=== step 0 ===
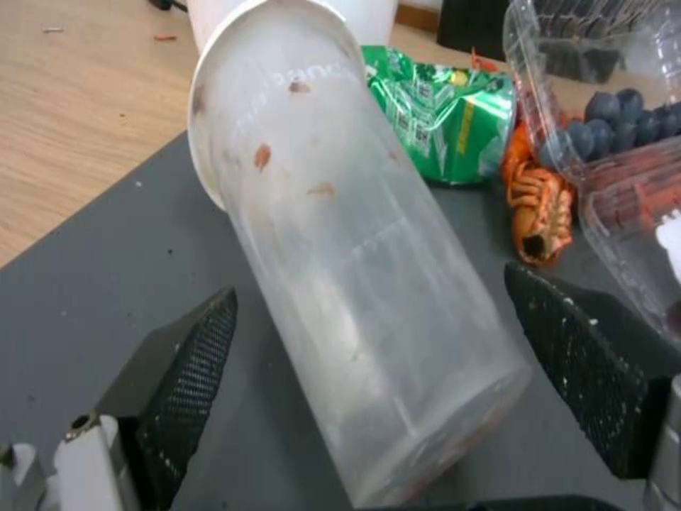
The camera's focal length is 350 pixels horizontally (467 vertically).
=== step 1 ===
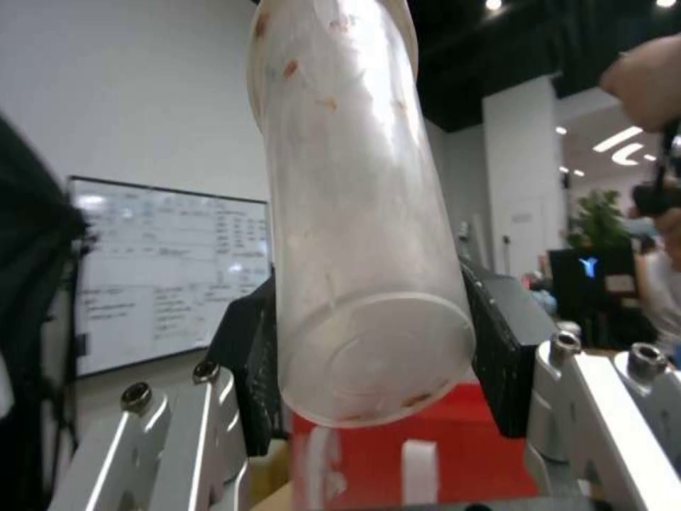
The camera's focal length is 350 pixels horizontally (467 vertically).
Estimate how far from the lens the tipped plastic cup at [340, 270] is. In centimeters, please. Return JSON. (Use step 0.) {"result_cm": 9.4}
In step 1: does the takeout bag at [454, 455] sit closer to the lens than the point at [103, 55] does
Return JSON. {"result": true}
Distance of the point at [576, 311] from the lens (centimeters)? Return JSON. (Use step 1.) {"result_cm": 156.7}
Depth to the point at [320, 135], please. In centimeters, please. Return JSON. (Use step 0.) {"result_cm": 11.1}
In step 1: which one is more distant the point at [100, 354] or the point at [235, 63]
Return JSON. {"result": "point at [235, 63]"}
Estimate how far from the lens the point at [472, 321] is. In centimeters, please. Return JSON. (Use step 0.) {"result_cm": 8.7}
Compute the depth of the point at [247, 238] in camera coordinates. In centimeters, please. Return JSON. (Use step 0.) {"result_cm": 12.4}
